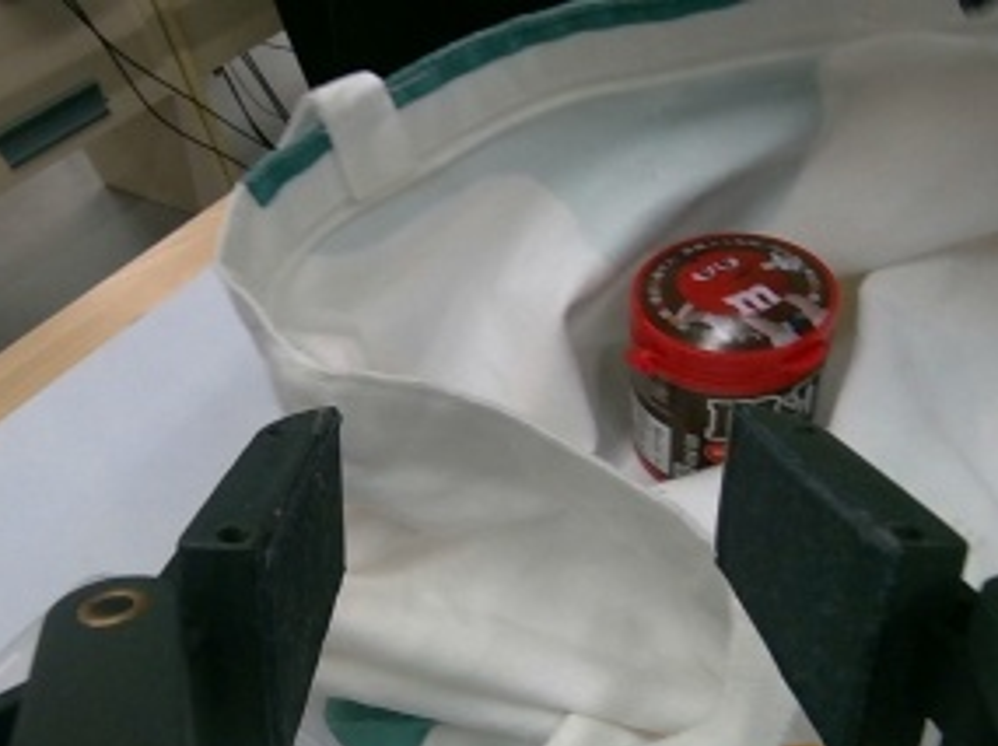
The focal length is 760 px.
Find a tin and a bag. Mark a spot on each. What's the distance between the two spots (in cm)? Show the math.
Tin: pixel (737, 299), depth ≈ 23.7 cm
Bag: pixel (463, 201), depth ≈ 25.9 cm
Difference across the image ≈ 9.3 cm
Depth difference = 25.9 - 23.7 = 2.2 cm
Distance = sqrt(difference across the image^2 + depth difference^2) = sqrt(9.3^2 + 2.2^2) = 9.6 cm
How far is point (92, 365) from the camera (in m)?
0.405
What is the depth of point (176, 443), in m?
0.350
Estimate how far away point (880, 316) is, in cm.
26.6
